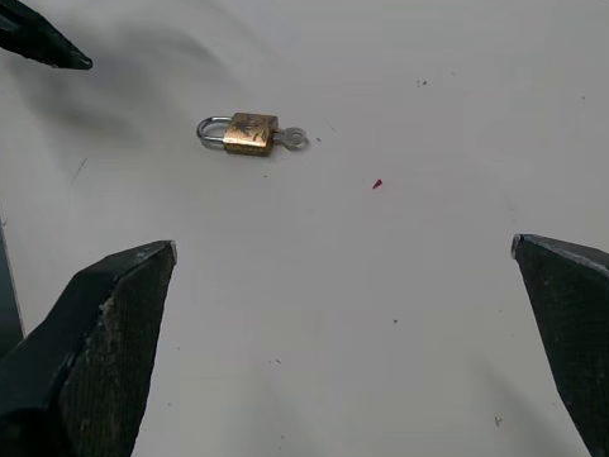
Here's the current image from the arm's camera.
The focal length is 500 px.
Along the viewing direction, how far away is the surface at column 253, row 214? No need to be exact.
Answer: About 22 cm.
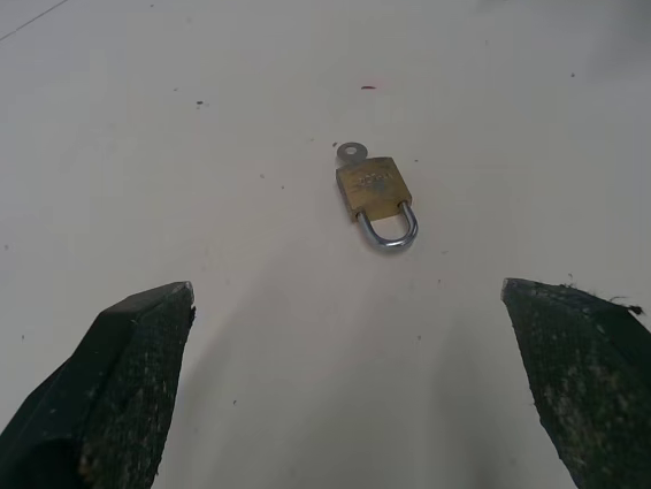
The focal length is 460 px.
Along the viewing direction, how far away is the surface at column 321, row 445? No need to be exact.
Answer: About 13 cm.
